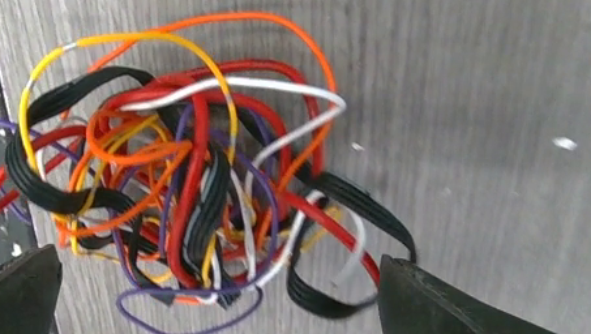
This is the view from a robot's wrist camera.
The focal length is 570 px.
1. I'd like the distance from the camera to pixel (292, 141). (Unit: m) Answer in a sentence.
The z-distance from the camera to pixel (292, 141) is 0.186 m.
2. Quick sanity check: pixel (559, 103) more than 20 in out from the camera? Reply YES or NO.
NO.
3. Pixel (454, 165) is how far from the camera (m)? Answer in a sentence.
Pixel (454, 165) lies at roughly 0.192 m from the camera.
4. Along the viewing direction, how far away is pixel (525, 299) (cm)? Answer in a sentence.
The camera sees pixel (525, 299) at a depth of 21.1 cm.
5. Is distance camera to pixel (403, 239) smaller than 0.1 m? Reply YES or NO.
NO.
